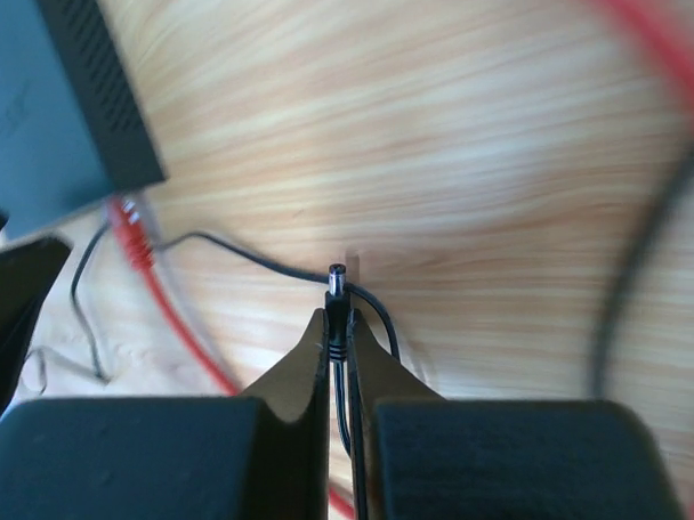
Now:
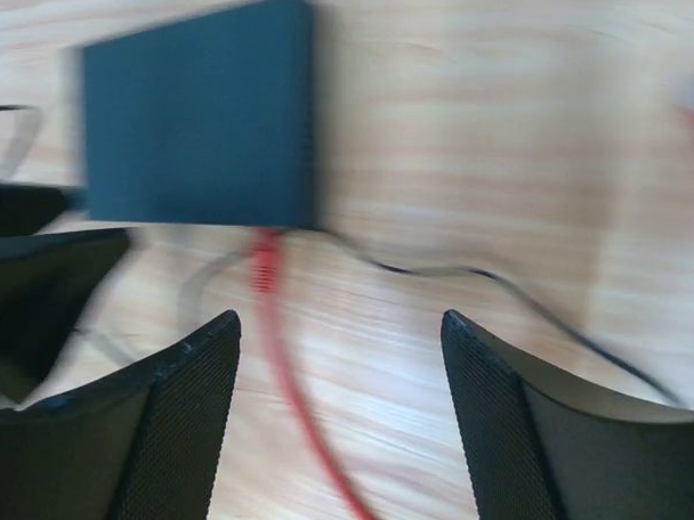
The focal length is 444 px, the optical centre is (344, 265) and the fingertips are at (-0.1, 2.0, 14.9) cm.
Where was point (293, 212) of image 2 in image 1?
[103, 176]
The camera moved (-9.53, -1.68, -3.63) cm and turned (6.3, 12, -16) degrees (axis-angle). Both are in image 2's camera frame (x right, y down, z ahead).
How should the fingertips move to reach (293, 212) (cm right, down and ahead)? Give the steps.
Same point in image 1: (103, 176)
Lens distortion: small
Without the rotation = (103, 176) rotated by (-6.3, -12, 16) degrees = (9, 133)
Disparity in x = 9 - 293 = -284 px
Pixels from centre = 9 - 344 = -335 px
Depth = (focal length · move right - pixels from centre · move ahead) / disparity = (444 · (-9.53) - (-335) · (-3.63)) / (-284) = (-4231.32 - 1216.05) / (-284) = -5447.37 / (-284) = 19.2 cm
Right of the camera = (x - centre x) · depth / focal length = (293 - 344) · 19.2 / 444 = -2.2 cm
Down from the camera = (y - centre y) · depth / focal length = (212 - 265) · 19.2 / 444 = -2.3 cm
Offset = (right, down, depth) - fingertips = (-2.2, -2.3, 19.2) - (-0.1, 2.0, 14.9) = (-2.1, -4.3, 4.3) cm
Between the fingers? no
